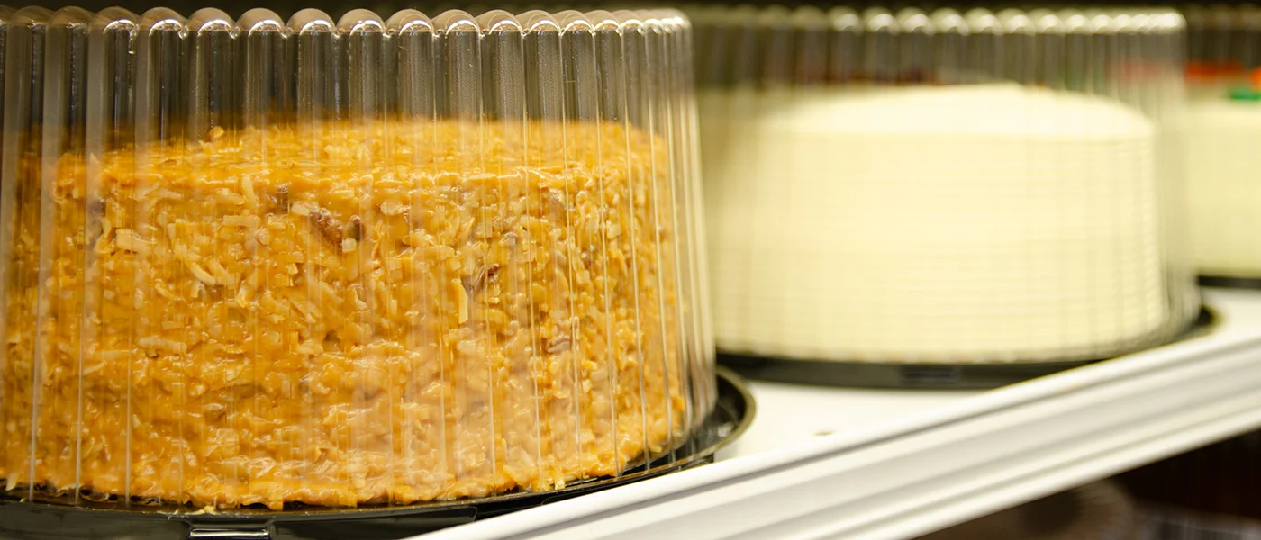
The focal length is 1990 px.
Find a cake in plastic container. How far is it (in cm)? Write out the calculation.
Pixel: (942, 185)
Opposite edges: (703, 174), (1176, 193)
Size in the image = sqrt((1176 - 703)^2 + (193 - 174)^2) = 473 px
Real size ≈ 23.2 cm
Depth = focal length * real size / size in the image = 1990 * 23.2 / 473 = 97.6 cm
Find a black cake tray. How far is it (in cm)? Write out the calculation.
Pixel: (911, 373)
Opposite edges: (727, 365), (1211, 328)
Size in the image = sqrt((1211 - 727)^2 + (365 - 328)^2) = 485 px
Real size ≈ 23.3 cm
Depth = focal length * real size / size in the image = 1990 * 23.3 / 485 = 95.6 cm
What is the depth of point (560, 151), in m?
0.78
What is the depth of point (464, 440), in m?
0.76
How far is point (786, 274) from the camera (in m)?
0.98
